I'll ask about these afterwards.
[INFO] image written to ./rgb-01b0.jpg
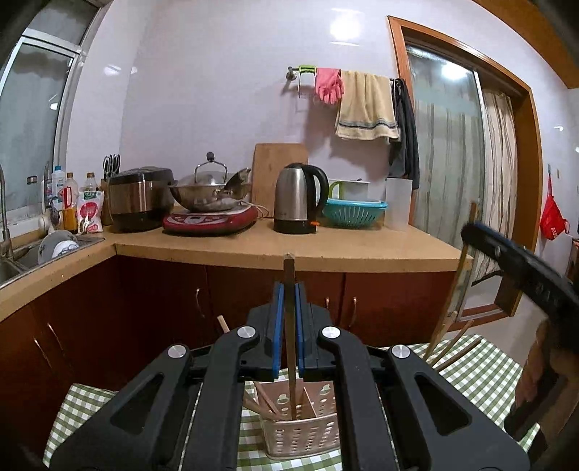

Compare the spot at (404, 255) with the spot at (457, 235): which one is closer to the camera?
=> The spot at (404, 255)
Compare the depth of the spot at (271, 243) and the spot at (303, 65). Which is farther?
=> The spot at (303, 65)
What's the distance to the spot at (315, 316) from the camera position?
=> Approx. 0.090 m
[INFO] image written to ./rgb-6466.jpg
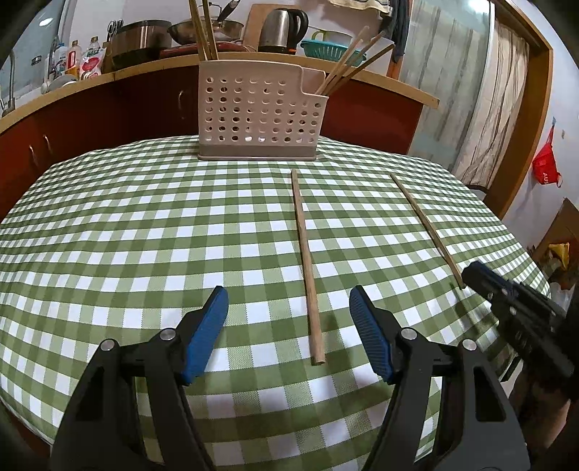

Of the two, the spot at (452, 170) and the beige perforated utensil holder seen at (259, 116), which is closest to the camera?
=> The beige perforated utensil holder seen at (259, 116)
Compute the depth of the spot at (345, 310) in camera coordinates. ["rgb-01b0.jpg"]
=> Approx. 0.567 m
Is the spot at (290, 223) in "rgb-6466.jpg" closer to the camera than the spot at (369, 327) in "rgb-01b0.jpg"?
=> Yes
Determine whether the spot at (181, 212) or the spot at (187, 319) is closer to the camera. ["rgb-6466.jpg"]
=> The spot at (187, 319)
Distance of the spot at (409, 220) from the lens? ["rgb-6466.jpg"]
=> Approx. 0.251 m
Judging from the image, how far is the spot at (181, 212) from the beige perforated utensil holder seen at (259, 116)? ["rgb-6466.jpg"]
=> Approx. 0.165 m
